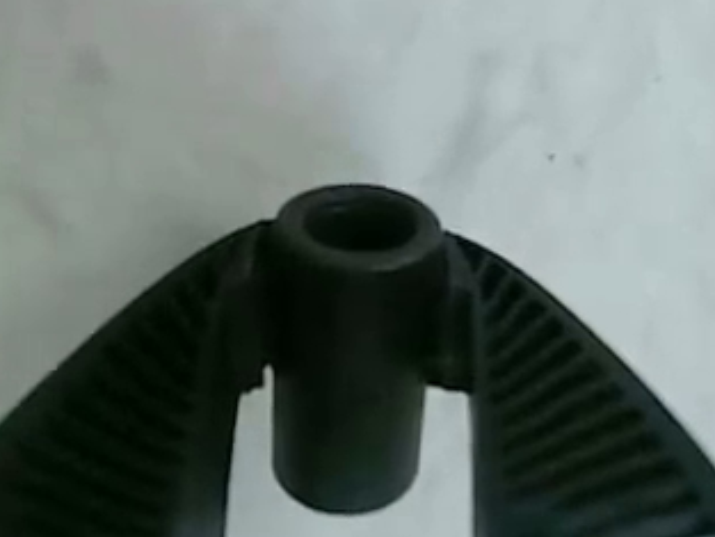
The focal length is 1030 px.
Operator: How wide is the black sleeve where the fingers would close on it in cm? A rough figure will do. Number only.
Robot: 2
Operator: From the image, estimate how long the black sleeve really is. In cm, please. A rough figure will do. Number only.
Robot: 4
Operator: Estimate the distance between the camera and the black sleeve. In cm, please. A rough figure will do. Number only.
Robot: 12
